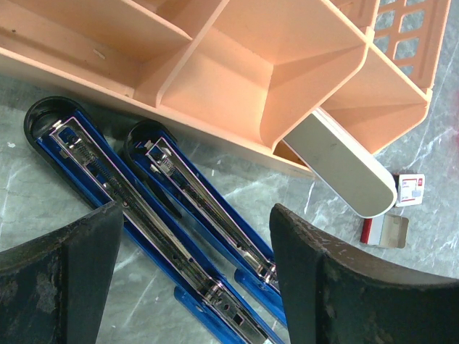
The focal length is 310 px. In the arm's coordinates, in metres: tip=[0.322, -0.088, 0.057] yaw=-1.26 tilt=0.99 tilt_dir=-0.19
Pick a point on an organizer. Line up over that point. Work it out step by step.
Organizer: at (224, 65)
Spot straight below the gripper: (161, 199)
Offset right in the image ≈ 0.035 m
Offset up in the image ≈ 0.078 m
Image right, in the arm's axes = (cos(yaw), sin(yaw)) = (cos(-1.26), sin(-1.26)) = (0.306, -0.952)
Image up, in the arm's axes = (-sin(yaw), cos(yaw)) = (0.952, 0.306)
Move = offset right · image right + offset up · image up = 0.035 · (0.306, -0.952) + 0.078 · (0.952, 0.306) = (0.085, -0.009) m
Target = tip + move = (0.322, -0.088) + (0.085, -0.009) = (0.407, -0.097) m
Distance to move = √(0.085² + (-0.009)²) = 0.085 m
Lined up already (within 0.02 m)? 0.085 ≥ 0.02, so no
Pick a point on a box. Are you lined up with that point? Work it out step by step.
Box: at (410, 181)
Spot straight below the gripper: (161, 199)
Offset right in the image ≈ 0.331 m
Offset up in the image ≈ -0.004 m
Image right, in the arm's axes = (cos(yaw), sin(yaw)) = (cos(-1.26), sin(-1.26)) = (0.306, -0.952)
Image up, in the arm's axes = (-sin(yaw), cos(yaw)) = (0.952, 0.306)
Move = offset right · image right + offset up · image up = 0.331 · (0.306, -0.952) + (-0.004) · (0.952, 0.306) = (0.097, -0.316) m
Target = tip + move = (0.322, -0.088) + (0.097, -0.316) = (0.419, -0.404) m
Distance to move = √(0.097² + (-0.316)²) = 0.331 m
Lined up (within 0.02 m)? 0.331 ≥ 0.02, so no
